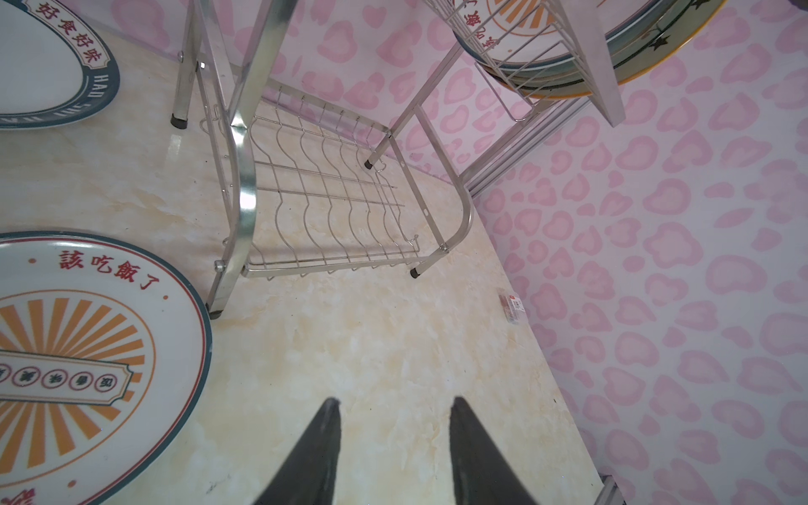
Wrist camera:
| claw tip to the navy-lettered plate located at (60, 78) distance | 16.8 in. |
| claw tip to the dish rack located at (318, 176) distance | 16.5 in. |
